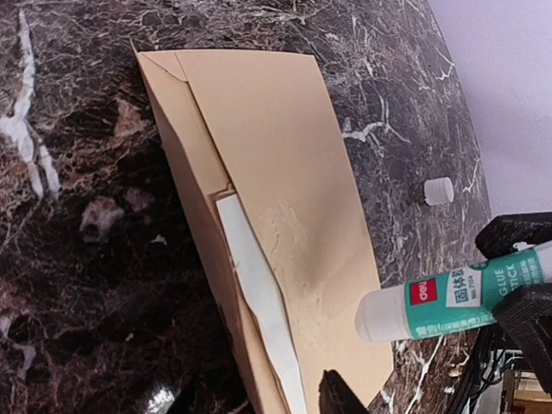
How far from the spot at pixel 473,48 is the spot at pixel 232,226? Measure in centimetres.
roughly 64.9 cm
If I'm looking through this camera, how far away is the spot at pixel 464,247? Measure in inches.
Its depth is about 14.4 in.
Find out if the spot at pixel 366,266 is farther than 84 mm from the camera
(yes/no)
Yes.
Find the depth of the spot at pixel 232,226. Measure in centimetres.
12.5 cm or so.
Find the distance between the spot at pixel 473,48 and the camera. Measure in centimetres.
It's about 51.4 cm away.
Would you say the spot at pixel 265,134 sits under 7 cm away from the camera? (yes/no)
No.
